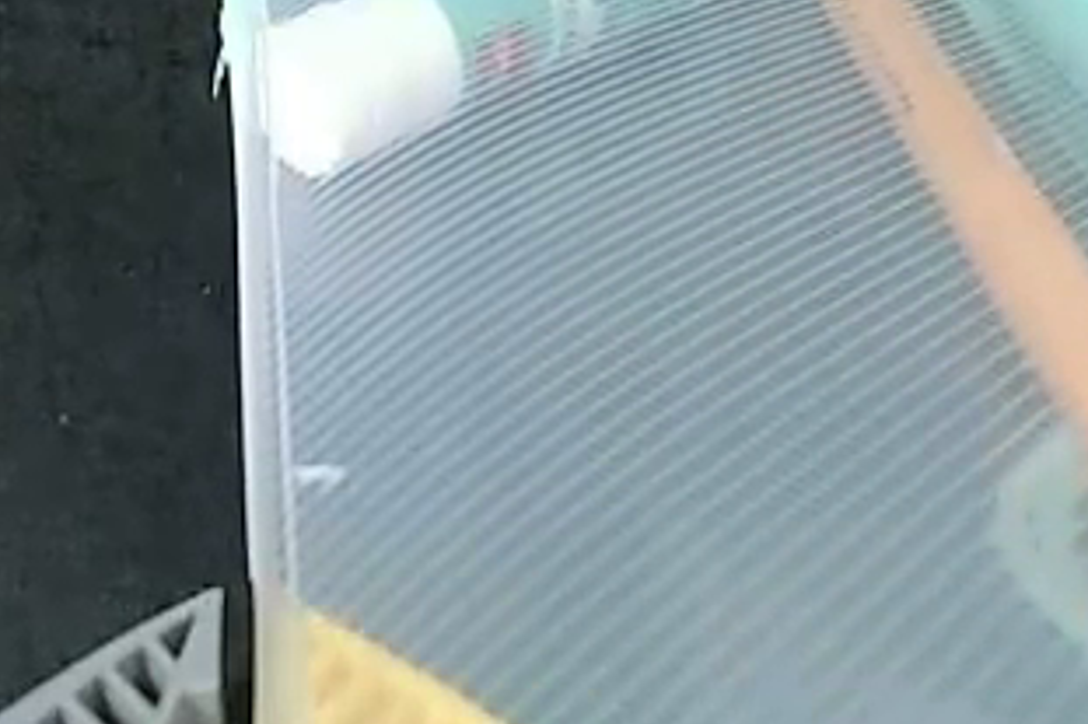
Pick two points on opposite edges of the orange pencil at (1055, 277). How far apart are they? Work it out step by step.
Real size ≈ 1.3 cm
Edges: (999, 311), (1086, 259)
Size in pixels = √((1086 − 999)² + (311 − 259)²) = 101 px
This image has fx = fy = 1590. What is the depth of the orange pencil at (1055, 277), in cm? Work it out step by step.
Depth = focal length × real size ÷ size in pixels = 1590 × 1.3 ÷ 101 = 20.5 cm
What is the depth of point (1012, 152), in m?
0.222
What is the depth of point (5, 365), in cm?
27.7
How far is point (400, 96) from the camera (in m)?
0.247
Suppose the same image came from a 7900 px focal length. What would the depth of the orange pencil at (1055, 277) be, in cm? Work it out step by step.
Depth = focal length × real size ÷ size in pixels = 7900 × 1.3 ÷ 101 = 101.7 cm
